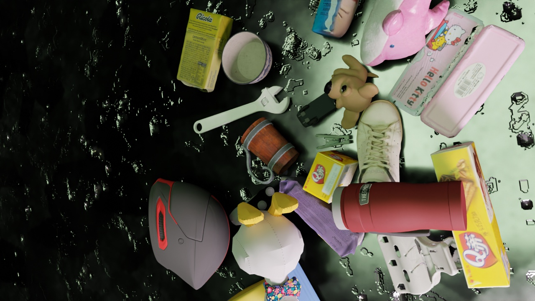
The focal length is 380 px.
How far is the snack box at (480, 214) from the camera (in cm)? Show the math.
Edge pixels: (452, 145), (491, 287)
True size across the view ≈ 25.4 cm
Apparent size = √((491 - 452)² + (287 - 145)²) = 147 px
Distance from the camera = focal length × true size / apparent size = 380 × 25.4 / 147 = 65.7 cm
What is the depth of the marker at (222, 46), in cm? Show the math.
Edge pixels: (232, 21), (218, 74)
True size across the view ≈ 13.2 cm
Apparent size = √((232 - 218)² + (74 - 21)²) = 55 px
Distance from the camera = focal length × true size / apparent size = 380 × 13.2 / 55 = 91.2 cm
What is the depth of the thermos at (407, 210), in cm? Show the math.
Edge pixels: (332, 208), (465, 206)
True size across the view ≈ 22.2 cm
Apparent size = √((465 - 332)² + (208 - 206)²) = 133 px
Distance from the camera = focal length × true size / apparent size = 380 × 22.2 / 133 = 63.4 cm
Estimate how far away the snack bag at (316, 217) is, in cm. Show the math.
Edge pixels: (279, 183), (356, 248)
True size across the view ≈ 20.8 cm
Apparent size = √((356 - 279)² + (248 - 183)²) = 101 px
Distance from the camera = focal length × true size / apparent size = 380 × 20.8 / 101 = 78.3 cm
